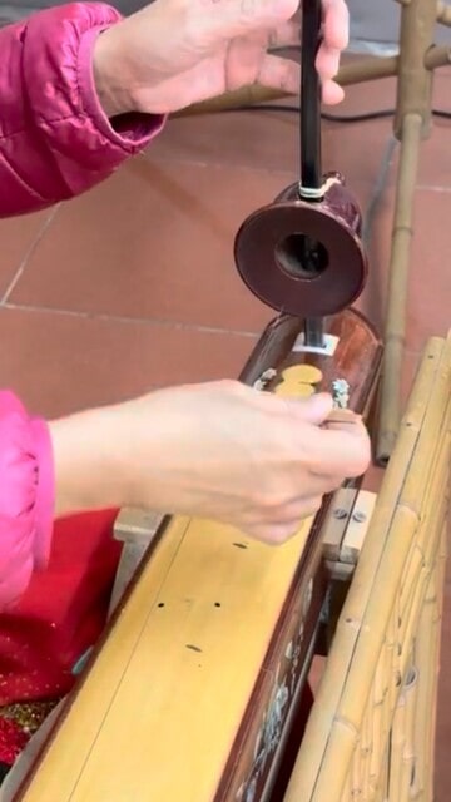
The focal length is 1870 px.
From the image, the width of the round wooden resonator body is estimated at 8.2 cm.
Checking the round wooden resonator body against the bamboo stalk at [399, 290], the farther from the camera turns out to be the bamboo stalk.
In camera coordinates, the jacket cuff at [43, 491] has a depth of 100.3 cm.
